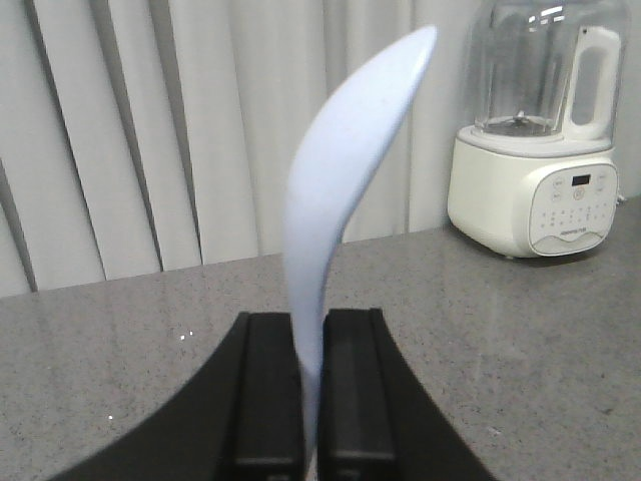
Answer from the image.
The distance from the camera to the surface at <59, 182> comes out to 26.9 inches.
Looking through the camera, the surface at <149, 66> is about 25.9 inches away.
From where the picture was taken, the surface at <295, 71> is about 28.7 inches away.
